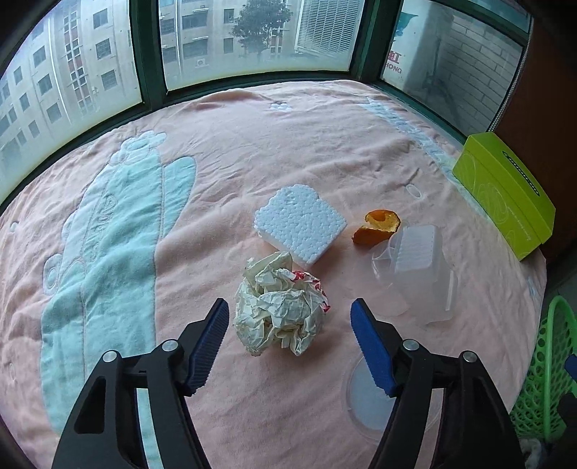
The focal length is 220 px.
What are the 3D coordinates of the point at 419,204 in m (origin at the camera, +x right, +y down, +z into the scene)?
(0.166, -0.052, 0.240)

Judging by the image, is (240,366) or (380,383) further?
(240,366)

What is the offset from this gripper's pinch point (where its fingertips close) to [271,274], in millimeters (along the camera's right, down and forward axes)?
(-10, -17, 2)

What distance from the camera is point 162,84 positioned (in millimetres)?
315

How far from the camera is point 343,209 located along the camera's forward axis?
22.1 cm

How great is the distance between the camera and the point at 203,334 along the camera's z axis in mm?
81

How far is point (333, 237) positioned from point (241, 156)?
0.161m

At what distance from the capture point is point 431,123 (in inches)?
16.94

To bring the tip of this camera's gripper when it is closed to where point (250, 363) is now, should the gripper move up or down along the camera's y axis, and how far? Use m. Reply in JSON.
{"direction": "down", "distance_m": 0.048}

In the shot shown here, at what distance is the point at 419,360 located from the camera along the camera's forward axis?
6.2 centimetres

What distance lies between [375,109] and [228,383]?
1.780 ft

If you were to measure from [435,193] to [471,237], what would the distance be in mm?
82

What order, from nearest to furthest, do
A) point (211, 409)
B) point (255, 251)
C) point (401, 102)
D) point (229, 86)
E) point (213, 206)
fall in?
point (211, 409)
point (255, 251)
point (213, 206)
point (229, 86)
point (401, 102)

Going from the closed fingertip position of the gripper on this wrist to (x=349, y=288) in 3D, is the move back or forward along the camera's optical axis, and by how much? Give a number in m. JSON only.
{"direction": "forward", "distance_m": 0.045}

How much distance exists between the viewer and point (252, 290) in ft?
0.449

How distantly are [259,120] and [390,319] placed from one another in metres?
0.325

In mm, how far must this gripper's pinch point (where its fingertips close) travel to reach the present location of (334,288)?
58

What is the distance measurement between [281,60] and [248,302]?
59.8cm

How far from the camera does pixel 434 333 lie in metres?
0.155

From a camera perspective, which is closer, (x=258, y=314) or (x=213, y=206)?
(x=258, y=314)

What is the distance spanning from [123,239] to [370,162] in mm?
311

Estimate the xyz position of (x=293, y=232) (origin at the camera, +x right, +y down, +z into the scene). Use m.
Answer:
(0.004, -0.010, 0.170)

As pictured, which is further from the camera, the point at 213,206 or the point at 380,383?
the point at 213,206

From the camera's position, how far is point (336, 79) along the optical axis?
19.65 inches

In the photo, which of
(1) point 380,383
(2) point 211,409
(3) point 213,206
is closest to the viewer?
(1) point 380,383

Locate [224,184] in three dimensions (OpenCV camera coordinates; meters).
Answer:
(-0.067, -0.064, 0.223)

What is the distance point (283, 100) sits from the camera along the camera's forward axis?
0.365 m
